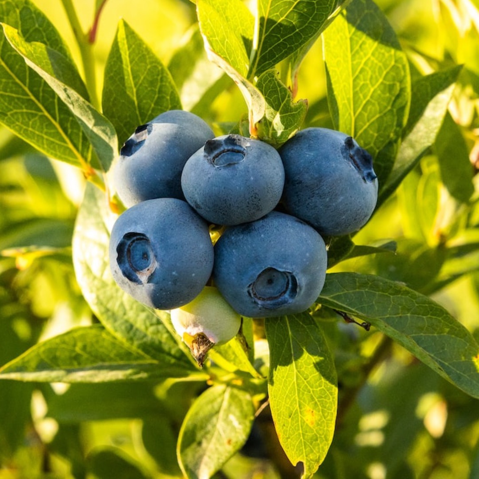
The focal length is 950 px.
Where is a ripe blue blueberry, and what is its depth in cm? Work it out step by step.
Position in the image: (161, 252)
Edges: (147, 199), (176, 307)
Apparent size = √((176 - 147)² + (307 - 199)²) = 112 px
Real size ≈ 1.5 cm
Depth = focal length × real size / apparent size = 950 × 1.5 / 112 = 12.7 cm
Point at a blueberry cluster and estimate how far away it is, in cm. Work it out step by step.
Position in the image: (240, 204)
Edges: (115, 223), (376, 200)
Apparent size = √((376 - 115)² + (223 - 200)²) = 262 px
Real size ≈ 3.6 cm
Depth = focal length × real size / apparent size = 950 × 3.6 / 262 = 13.1 cm
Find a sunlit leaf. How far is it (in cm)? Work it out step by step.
Position in the image: (69, 98)
Edges: (6, 25), (115, 154)
Apparent size = √((115 - 6)² + (154 - 25)²) = 169 px
Real size ≈ 2.6 cm
Depth = focal length × real size / apparent size = 950 × 2.6 / 169 = 14.6 cm
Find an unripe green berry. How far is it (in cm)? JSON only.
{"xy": [206, 322], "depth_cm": 13.6}
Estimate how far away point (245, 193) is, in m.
0.128
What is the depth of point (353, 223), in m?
0.137
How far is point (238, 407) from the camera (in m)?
0.172
